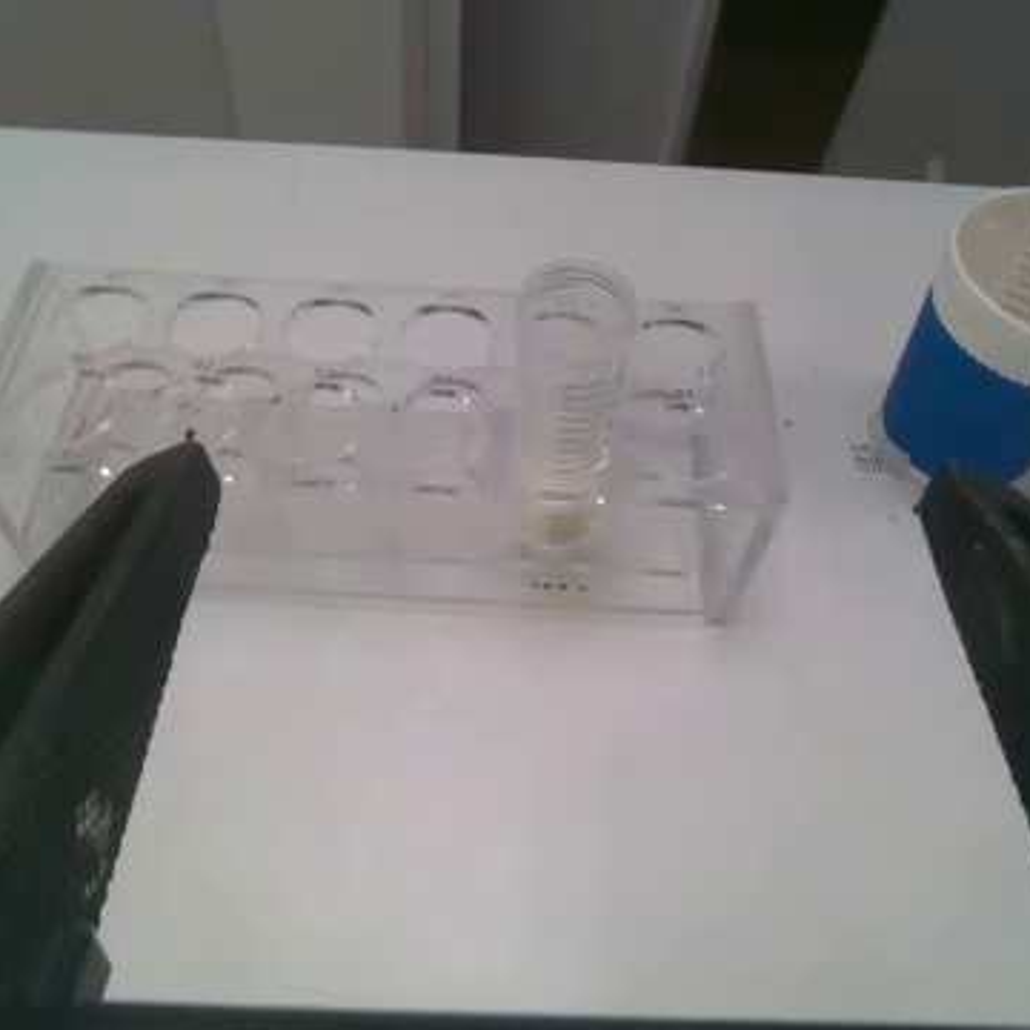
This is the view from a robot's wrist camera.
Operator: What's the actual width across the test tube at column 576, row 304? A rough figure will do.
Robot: about 28 mm
